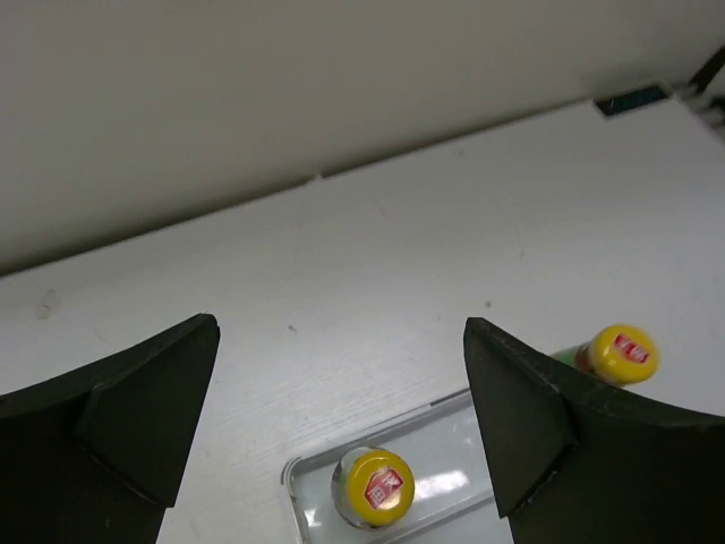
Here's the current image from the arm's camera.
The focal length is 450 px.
How far forward along the gripper's axis does the tray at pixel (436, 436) sit relative to the gripper's fingertips? Round it.
Answer: 6 centimetres
Which side would I find the tray on relative to my fingers, left or right?
Answer: right
